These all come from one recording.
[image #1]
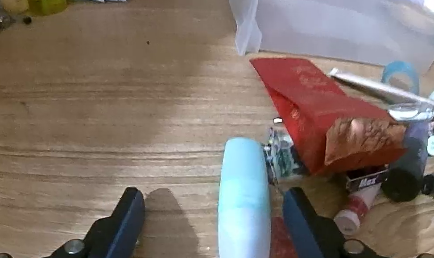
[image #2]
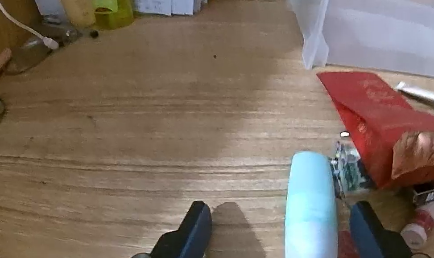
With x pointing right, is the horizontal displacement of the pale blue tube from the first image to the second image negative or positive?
positive
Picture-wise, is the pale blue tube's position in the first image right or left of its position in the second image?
left
